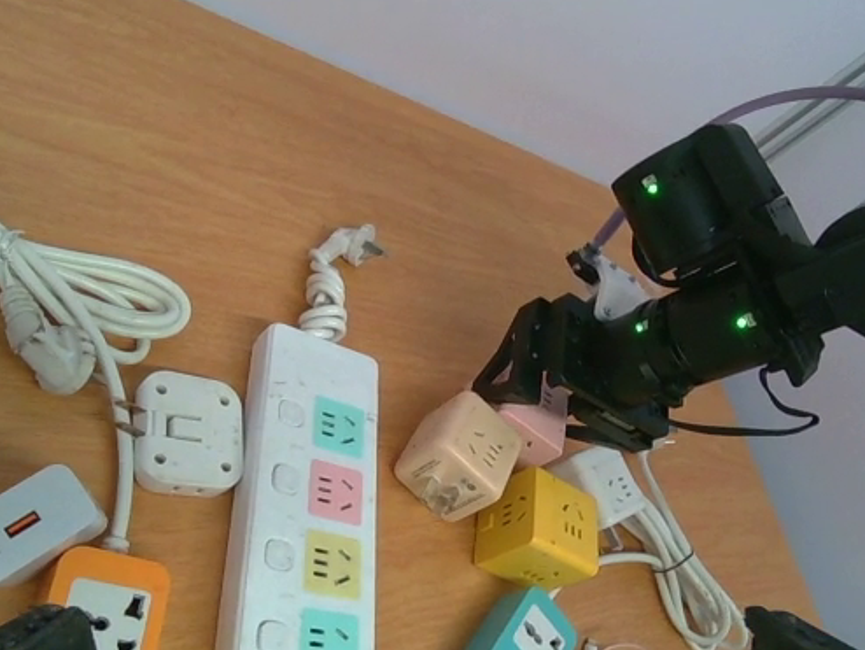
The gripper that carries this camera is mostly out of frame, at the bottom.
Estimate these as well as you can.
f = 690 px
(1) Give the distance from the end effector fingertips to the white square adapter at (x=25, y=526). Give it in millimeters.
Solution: 224 mm
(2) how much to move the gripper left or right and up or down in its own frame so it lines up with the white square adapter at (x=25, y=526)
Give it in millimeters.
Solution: 151 mm to the left / 86 mm down
